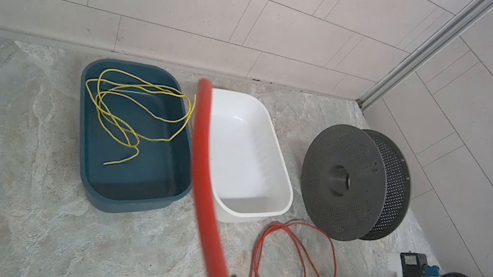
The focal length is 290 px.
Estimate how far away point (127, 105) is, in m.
0.538
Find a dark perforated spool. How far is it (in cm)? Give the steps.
Pixel: (356, 178)
Opposite edges: (301, 182), (409, 182)
Apparent size = 409 - 301 = 108 px
Actual size ≈ 19.9 cm
Depth = focal length · actual size / apparent size = 290 · 19.9 / 108 = 53.4 cm
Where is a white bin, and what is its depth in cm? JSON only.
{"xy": [250, 179], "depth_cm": 58.6}
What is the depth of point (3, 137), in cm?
42.4
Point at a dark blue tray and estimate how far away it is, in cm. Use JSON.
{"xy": [144, 183], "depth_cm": 47.9}
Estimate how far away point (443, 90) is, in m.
0.807
